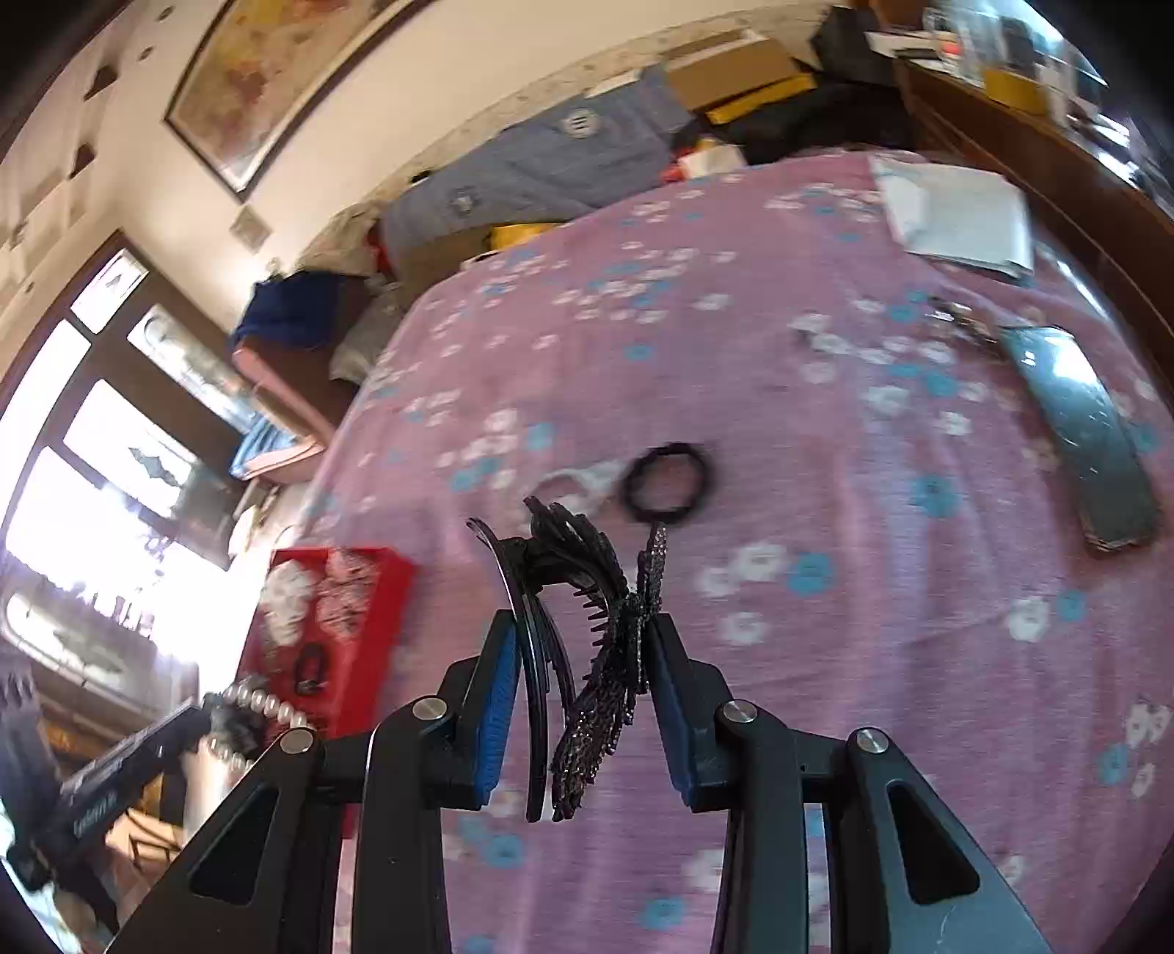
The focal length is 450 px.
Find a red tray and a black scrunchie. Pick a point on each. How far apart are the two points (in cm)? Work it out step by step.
Red tray: at (356, 664), depth ≈ 28.1 cm
Black scrunchie: at (633, 481), depth ≈ 27.7 cm
Difference in the image plane ≈ 23.1 cm
Depth difference = 28.1 - 27.7 = 0.4 cm
Straight-line distance = √(difference in the image plane² + depth difference²) = √(23.1² + 0.4²) = 23.1 cm
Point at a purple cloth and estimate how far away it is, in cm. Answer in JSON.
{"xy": [886, 561], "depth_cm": 18.1}
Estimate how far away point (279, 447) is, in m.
2.045
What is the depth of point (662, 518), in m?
0.256
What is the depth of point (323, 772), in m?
0.062
